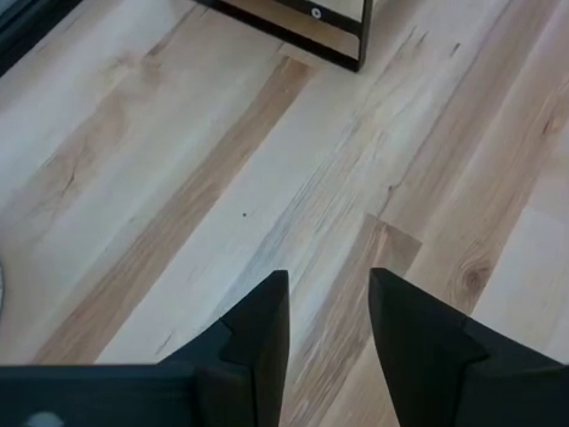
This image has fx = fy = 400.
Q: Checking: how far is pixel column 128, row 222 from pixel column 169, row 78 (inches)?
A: 4.9 inches
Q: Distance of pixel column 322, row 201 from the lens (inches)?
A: 10.5 inches
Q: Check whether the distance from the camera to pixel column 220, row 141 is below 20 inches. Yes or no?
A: yes
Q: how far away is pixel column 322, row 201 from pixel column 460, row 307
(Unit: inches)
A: 4.2 inches
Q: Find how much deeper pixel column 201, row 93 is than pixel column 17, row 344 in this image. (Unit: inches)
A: 2.5 inches
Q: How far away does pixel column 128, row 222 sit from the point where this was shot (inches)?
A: 10.8 inches
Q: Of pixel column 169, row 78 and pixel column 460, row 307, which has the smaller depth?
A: pixel column 460, row 307
